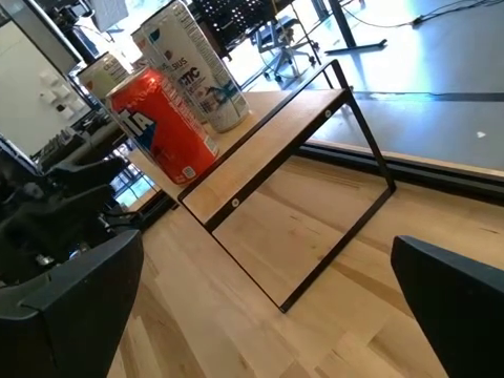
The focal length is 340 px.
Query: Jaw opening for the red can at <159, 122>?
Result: 6.5 cm
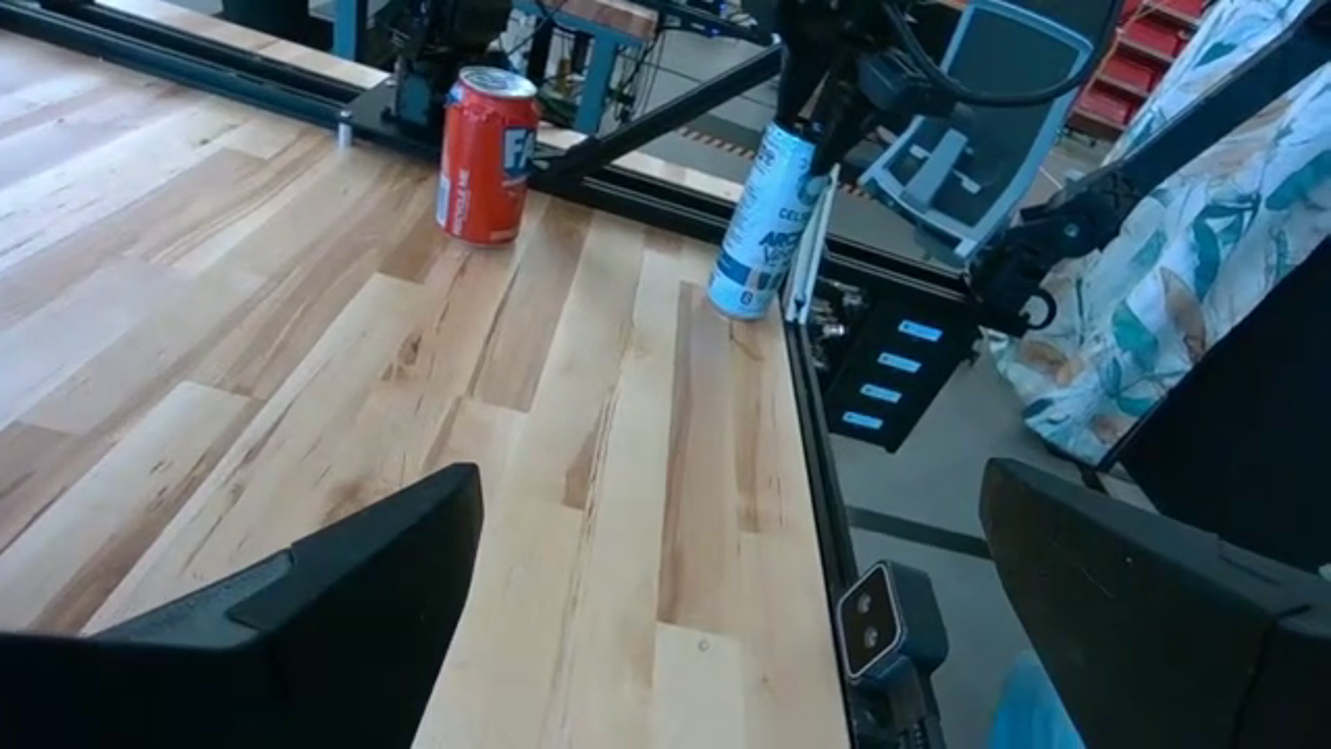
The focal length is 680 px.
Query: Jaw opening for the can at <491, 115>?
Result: 6.2 cm
